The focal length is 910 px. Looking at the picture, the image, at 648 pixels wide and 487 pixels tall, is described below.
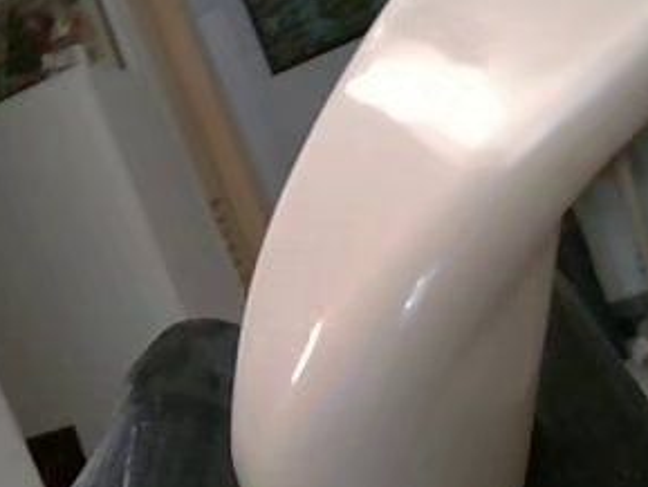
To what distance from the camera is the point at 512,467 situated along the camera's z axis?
0.061m

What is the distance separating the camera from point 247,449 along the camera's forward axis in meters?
0.061

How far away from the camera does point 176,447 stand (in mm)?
63

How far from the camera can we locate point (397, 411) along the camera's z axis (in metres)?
0.056
